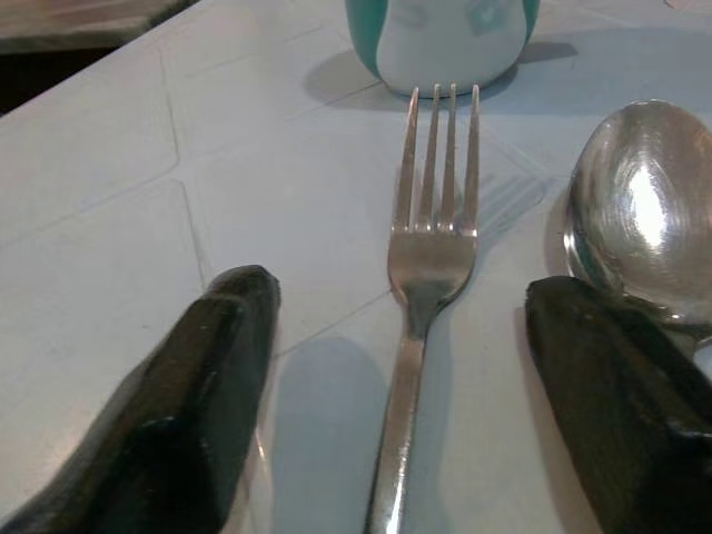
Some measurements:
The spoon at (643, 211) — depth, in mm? 107
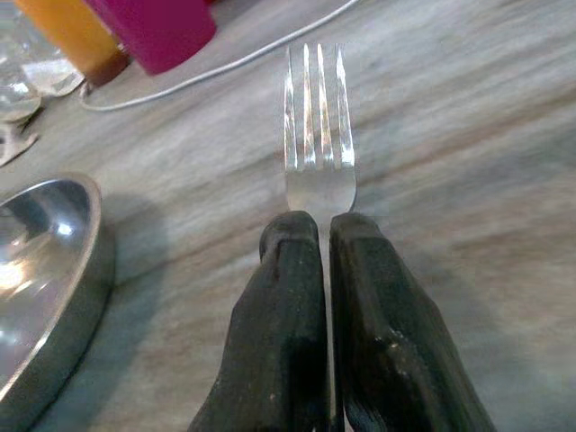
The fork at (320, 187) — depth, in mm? 134
